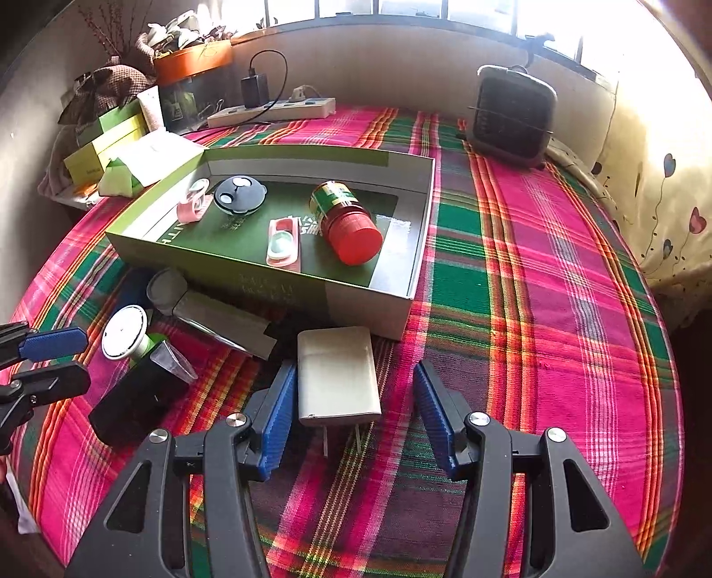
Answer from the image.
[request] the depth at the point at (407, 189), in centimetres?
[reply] I'd say 21.7 centimetres.
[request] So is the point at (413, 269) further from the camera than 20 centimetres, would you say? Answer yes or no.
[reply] No
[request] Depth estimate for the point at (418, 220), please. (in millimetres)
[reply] Depth: 196 millimetres.
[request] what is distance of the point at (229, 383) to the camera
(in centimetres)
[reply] 12.3 centimetres from the camera.
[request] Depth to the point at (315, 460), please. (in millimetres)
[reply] The camera is 101 millimetres from the point at (315, 460).
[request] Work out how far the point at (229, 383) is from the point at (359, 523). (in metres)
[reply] It's about 0.090 metres.
